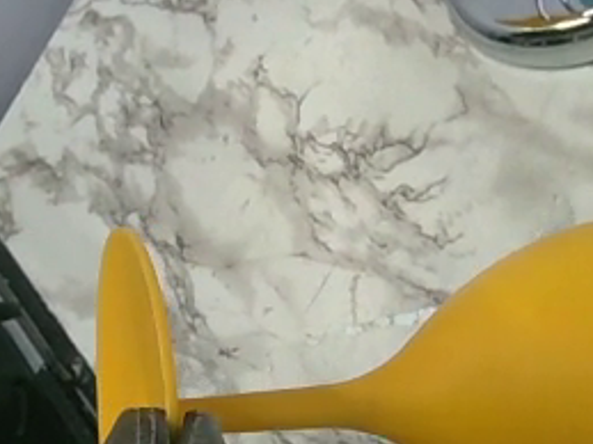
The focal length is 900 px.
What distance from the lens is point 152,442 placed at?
0.390 feet

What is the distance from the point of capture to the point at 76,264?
0.612 meters

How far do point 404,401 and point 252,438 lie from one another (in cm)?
30.5

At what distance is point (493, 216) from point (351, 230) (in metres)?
0.079

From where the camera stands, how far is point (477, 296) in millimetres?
191

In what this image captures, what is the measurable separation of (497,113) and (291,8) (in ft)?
0.572

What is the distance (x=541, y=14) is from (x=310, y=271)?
0.165m

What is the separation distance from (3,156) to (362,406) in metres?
0.607

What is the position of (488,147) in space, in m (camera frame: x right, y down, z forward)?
(0.089, -0.034, 0.437)

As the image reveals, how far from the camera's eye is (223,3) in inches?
23.91

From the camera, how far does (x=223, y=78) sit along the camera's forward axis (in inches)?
22.84

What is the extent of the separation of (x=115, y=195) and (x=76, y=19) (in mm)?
193

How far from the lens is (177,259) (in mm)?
547

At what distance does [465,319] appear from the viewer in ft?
0.614

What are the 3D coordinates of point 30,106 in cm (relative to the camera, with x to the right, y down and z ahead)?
(-21.6, -9.4, 72.5)

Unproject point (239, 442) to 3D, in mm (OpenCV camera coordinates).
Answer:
(-30, 117, 466)

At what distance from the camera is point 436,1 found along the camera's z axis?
1.611 feet

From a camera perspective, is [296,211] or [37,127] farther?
[37,127]

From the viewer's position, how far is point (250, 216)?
52.1cm
